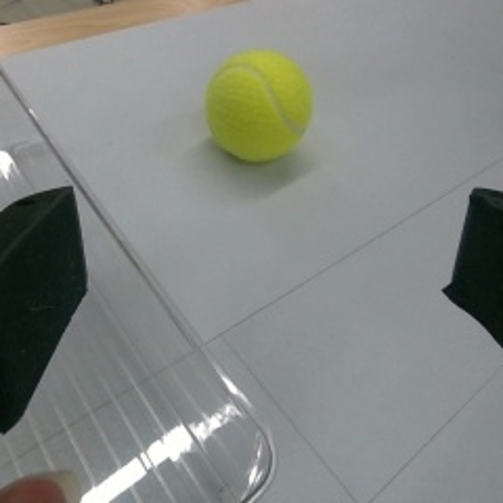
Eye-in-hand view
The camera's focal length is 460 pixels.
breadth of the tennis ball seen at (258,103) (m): 0.062
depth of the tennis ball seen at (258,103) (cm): 25.5
